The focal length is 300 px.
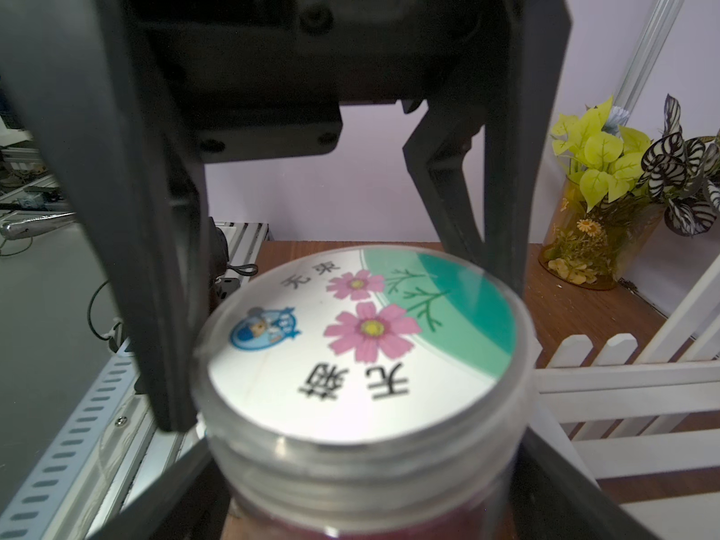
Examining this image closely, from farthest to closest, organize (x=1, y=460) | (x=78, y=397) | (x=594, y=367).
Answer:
(x=78, y=397)
(x=1, y=460)
(x=594, y=367)

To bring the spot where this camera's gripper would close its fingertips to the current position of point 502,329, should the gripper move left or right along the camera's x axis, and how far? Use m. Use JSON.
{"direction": "right", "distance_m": 0.028}

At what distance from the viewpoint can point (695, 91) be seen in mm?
510

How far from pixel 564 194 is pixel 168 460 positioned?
2.341 ft

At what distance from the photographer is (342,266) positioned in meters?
0.094

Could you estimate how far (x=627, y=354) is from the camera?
8.36 inches

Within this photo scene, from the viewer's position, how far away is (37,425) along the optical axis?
0.329m

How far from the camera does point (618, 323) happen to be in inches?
19.91

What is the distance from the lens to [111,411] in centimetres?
34.2

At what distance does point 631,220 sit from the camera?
50.2cm

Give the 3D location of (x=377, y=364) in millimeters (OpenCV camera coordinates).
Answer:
(4, 18, 62)

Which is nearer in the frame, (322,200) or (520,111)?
(520,111)

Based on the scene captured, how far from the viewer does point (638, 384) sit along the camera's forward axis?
215 millimetres

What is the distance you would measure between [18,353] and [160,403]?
1.816 feet

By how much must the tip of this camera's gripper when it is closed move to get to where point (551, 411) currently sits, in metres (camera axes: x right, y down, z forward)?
(0.120, 0.034, 0.103)

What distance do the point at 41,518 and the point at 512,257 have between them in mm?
418

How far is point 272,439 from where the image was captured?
5.2cm

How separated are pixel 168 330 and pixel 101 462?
358 millimetres

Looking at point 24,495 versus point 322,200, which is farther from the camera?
point 322,200

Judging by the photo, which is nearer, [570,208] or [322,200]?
[570,208]

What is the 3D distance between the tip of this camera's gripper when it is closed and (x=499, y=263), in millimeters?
66

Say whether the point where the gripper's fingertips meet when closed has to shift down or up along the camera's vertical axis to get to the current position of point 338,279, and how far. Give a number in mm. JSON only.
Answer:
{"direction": "up", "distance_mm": 49}

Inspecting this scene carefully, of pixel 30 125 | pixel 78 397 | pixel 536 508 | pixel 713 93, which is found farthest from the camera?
pixel 713 93

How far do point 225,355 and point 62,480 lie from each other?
374 millimetres

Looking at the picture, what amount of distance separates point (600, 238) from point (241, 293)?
2.135 feet

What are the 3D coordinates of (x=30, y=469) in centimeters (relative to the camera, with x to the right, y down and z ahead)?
(-32.3, 18.2, 29.4)

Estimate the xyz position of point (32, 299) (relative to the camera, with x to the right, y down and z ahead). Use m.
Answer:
(-0.554, 0.046, 0.509)
